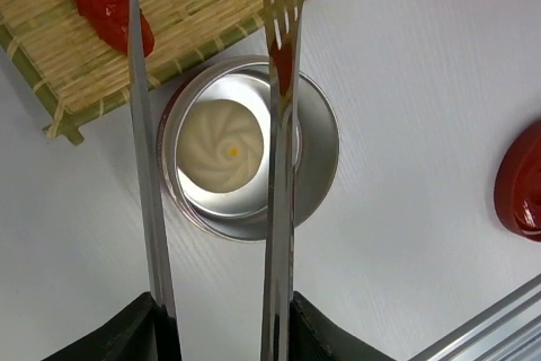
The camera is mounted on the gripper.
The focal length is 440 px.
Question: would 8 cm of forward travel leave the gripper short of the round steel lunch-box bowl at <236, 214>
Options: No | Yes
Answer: Yes

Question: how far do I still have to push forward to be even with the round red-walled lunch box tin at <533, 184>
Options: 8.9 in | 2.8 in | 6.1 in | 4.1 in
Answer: 8.9 in

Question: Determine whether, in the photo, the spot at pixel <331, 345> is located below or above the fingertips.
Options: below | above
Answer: below

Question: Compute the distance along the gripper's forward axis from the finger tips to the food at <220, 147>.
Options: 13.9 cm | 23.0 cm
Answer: 13.9 cm

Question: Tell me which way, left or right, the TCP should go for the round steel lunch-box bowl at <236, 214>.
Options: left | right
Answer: right

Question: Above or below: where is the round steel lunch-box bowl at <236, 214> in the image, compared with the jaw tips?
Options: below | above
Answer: above

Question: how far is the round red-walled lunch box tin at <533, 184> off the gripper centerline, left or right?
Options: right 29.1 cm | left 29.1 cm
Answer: right 29.1 cm

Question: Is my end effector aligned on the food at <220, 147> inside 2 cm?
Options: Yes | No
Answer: No

